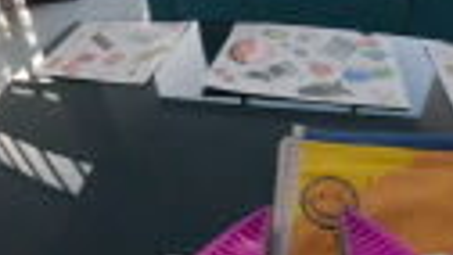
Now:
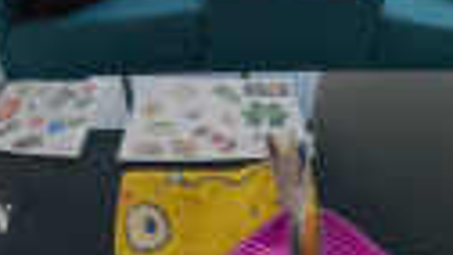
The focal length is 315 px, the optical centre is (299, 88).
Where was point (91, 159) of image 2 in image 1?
[428, 112]
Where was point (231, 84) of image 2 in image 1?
out of view
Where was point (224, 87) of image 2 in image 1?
out of view
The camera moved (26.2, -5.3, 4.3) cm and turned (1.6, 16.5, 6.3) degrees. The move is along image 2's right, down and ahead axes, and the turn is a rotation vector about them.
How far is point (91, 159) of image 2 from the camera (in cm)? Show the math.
Match in image 1: (428, 112)
Lens distortion: too large to triangulate
Depth: about 27.5 cm
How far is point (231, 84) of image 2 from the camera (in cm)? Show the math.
Match in image 1: out of view, so can't triangulate
Depth: about 42.6 cm
